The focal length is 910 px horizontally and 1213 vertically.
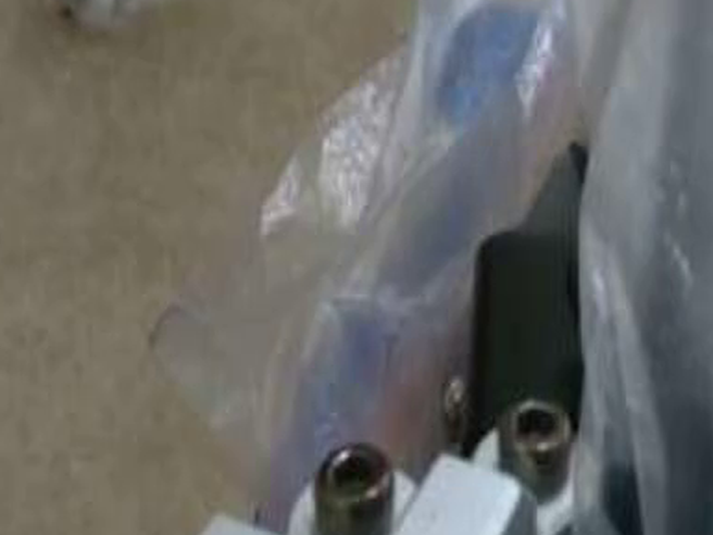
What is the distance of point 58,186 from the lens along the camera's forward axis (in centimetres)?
65.9

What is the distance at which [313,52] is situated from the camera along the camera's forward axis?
31.81 inches

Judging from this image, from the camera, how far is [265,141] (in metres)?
0.740

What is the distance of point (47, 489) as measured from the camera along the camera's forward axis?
561 mm

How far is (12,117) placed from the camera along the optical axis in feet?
2.204

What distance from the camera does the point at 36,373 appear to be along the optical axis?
1.940 ft

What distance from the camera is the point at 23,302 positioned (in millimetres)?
609

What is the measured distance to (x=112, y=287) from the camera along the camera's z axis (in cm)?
63.6
